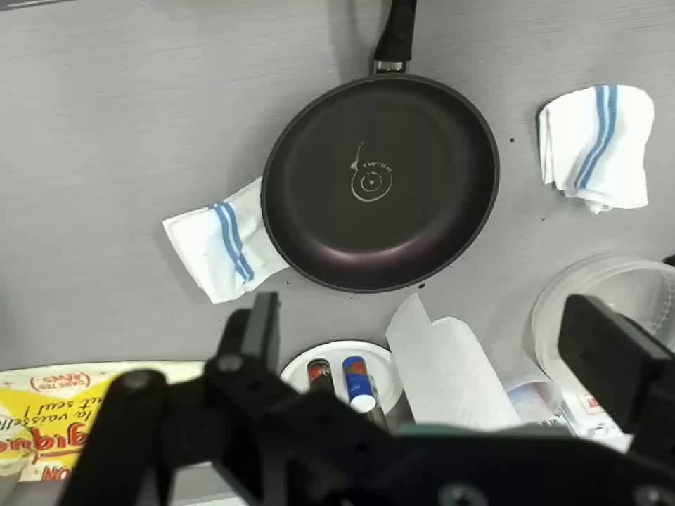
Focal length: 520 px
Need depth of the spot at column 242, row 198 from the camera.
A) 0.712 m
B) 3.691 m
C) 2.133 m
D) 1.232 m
A) 0.712 m
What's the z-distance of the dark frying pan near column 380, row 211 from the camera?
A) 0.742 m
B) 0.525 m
A) 0.742 m
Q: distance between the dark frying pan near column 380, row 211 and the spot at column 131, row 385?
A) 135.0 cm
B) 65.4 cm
B) 65.4 cm
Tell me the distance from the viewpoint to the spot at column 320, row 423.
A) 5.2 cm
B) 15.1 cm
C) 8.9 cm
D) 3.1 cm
C) 8.9 cm
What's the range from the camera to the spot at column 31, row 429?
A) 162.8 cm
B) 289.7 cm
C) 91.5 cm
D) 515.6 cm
C) 91.5 cm
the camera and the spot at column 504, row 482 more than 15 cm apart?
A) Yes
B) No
B) No
